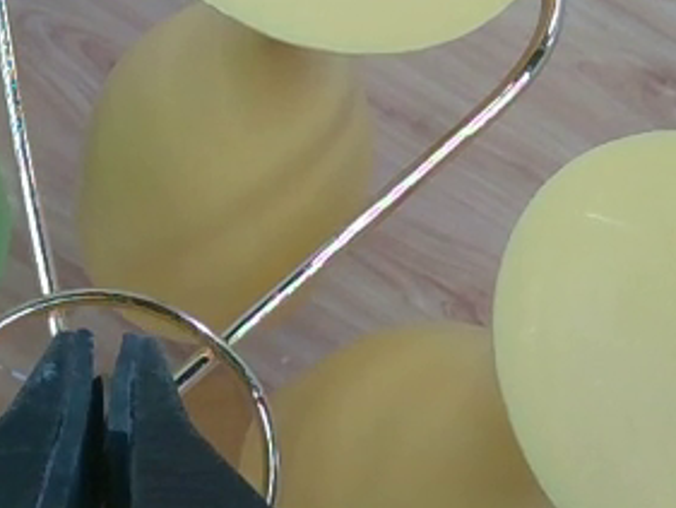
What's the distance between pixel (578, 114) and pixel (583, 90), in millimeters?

16 millimeters.

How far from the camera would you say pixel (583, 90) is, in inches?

24.1 inches.

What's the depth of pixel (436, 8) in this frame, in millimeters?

171 millimeters.

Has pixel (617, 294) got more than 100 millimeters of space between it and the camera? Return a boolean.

True

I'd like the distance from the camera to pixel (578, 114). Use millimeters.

606 millimeters.

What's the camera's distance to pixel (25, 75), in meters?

0.510 meters.

